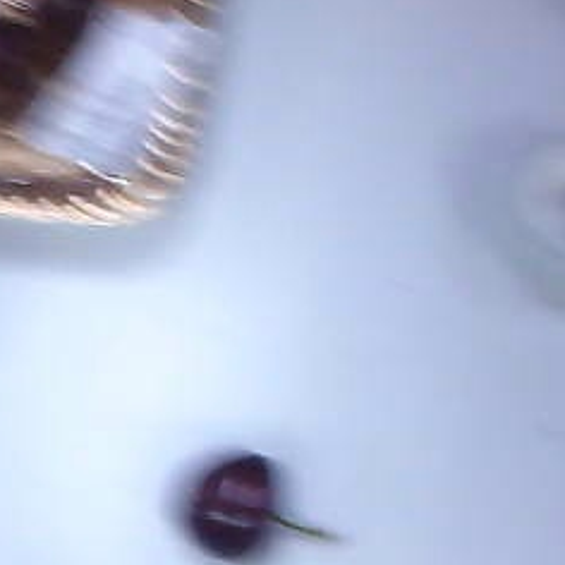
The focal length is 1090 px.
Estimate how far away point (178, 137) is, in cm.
31.7
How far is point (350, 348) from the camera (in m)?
0.314
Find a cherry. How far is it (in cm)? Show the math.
Position in the image: (231, 513)
Opposite edges: (249, 456), (264, 541)
Apparent span = sqrt((264 - 249)^2 + (541 - 456)^2) = 86 px
Physical span: about 2.2 cm
Distance = focal length * physical span / apparent span = 1090 * 2.2 / 86 = 27.9 cm
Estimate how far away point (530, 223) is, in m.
0.313
